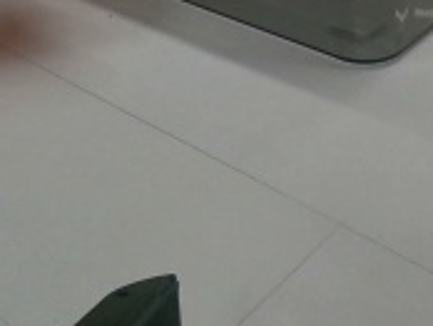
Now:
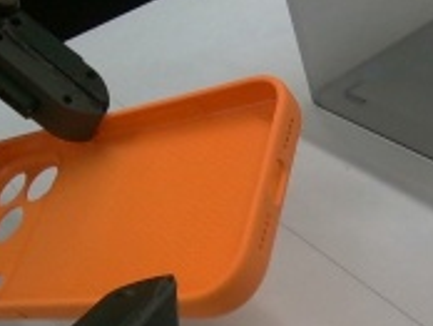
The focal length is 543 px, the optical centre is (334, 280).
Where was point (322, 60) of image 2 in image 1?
out of view
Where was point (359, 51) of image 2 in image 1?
out of view
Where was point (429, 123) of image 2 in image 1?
out of view
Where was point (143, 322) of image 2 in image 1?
on the gripper
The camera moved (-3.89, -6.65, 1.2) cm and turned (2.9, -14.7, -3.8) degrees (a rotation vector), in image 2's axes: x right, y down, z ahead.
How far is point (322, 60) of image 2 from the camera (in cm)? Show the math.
In image 1: out of view, so can't triangulate
Estimated depth ≈ 30.1 cm
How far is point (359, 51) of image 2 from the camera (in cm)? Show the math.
In image 1: out of view, so can't triangulate
Estimated depth ≈ 26.9 cm
